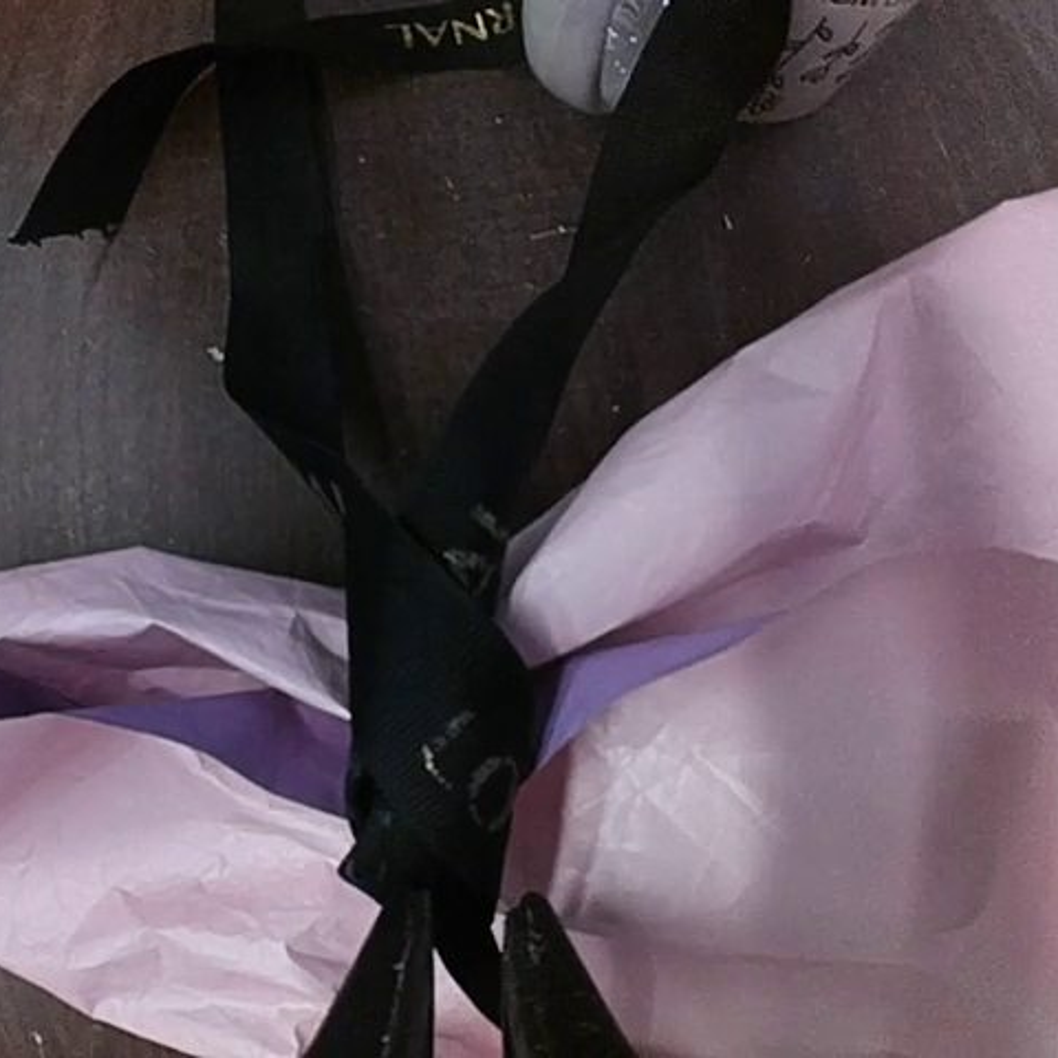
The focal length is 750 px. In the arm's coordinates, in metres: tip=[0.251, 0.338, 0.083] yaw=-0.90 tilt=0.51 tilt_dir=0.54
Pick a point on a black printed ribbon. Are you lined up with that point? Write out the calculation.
Black printed ribbon: pixel (435, 706)
Spot straight below the gripper: (468, 925)
Error right in the image ≈ -0.004 m
Error up in the image ≈ 0.032 m
Image right, in the arm's axes = (cos(yaw), sin(yaw)) = (cos(-0.90), sin(-0.90)) = (0.622, -0.783)
Image up, in the arm's axes = (-sin(yaw), cos(yaw)) = (0.783, 0.622)
Move = error right × image right + error up × image up = -0.004 × (0.622, -0.783) + 0.032 × (0.783, 0.622) = (0.023, 0.023) m
Target = tip + move = (0.251, 0.338) + (0.023, 0.023) = (0.274, 0.361) m
Distance to move = √(0.023² + 0.023²) = 0.033 m
Lined up (within 0.02 m)? 0.033 ≥ 0.02, so no
